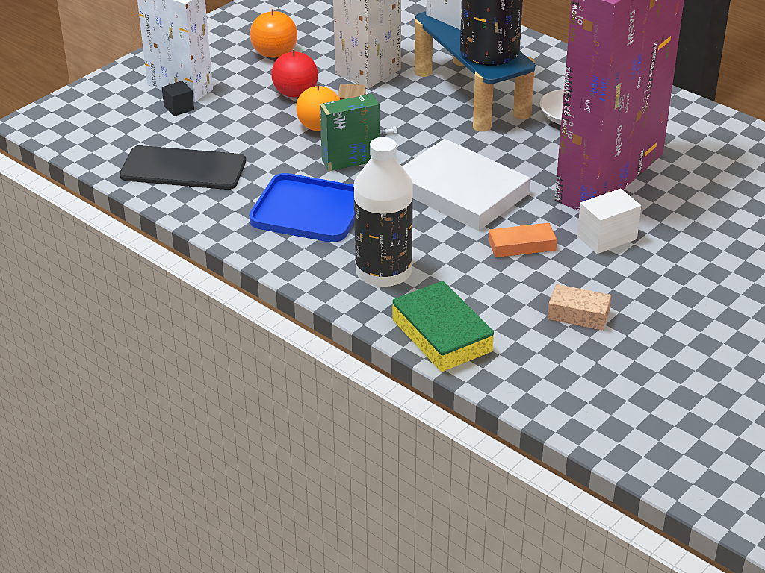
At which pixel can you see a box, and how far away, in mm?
(465, 183), 1927 mm

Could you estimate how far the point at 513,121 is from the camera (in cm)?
209.0

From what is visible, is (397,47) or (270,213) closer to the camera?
(270,213)

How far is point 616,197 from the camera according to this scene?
1.858m

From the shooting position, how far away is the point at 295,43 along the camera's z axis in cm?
221.9

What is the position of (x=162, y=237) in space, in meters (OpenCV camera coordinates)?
(-0.281, -0.063, 1.917)

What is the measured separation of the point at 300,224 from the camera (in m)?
1.899

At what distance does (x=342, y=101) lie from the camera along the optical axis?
77.29 inches

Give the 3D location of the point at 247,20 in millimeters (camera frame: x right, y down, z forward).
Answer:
(-208, -412, 2319)

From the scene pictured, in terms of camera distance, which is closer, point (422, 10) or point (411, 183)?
point (411, 183)

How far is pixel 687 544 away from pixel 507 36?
2.578ft

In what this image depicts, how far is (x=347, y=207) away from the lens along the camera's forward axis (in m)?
1.927

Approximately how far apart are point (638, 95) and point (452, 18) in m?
0.353

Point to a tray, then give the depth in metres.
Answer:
(305, 207), 1.927 metres

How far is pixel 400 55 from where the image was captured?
7.168ft

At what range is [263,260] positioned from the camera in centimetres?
184.6

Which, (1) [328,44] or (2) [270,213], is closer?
(2) [270,213]

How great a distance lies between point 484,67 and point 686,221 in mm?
353

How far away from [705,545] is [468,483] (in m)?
0.498
